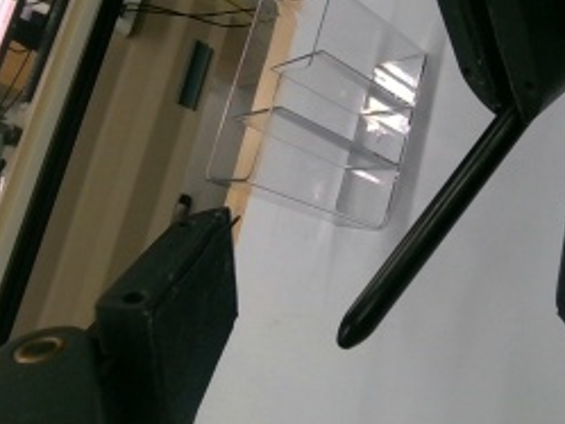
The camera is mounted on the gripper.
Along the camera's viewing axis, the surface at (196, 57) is 153.3 cm out.
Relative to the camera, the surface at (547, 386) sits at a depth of 19.7 cm.
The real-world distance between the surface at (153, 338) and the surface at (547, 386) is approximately 19.1 cm.
